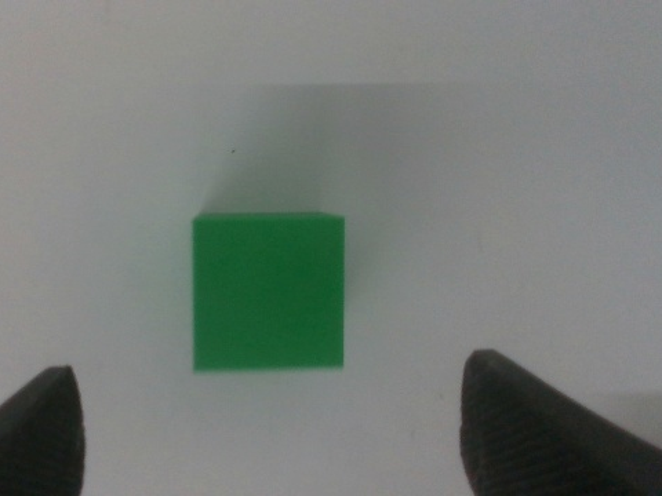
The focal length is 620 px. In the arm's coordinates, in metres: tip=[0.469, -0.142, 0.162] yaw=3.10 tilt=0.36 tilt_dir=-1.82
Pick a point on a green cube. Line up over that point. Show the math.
Green cube: at (268, 292)
Going straight down, the gripper lands at: (256, 337)
Gap right in the picture ≈ 0.004 m
Gap up in the picture ≈ 0.014 m
Picture right, in the arm's axes = (cos(yaw), sin(yaw)) = (cos(3.10), sin(3.10)) = (-0.999, 0.042)
Picture up, in the arm's axes = (-sin(yaw), cos(yaw)) = (-0.042, -0.999)
Move = gap right × picture right + gap up × picture up = 0.004 × (-0.999, 0.042) + 0.014 × (-0.042, -0.999) = (-0.005, -0.014) m
Target = tip + move = (0.469, -0.142) + (-0.005, -0.014) = (0.464, -0.156) m
Length of the move = √((-0.005)² + (-0.014)²) = 0.015 m
Already lined up (within 0.02 m)? 0.015 < 0.02, so yes
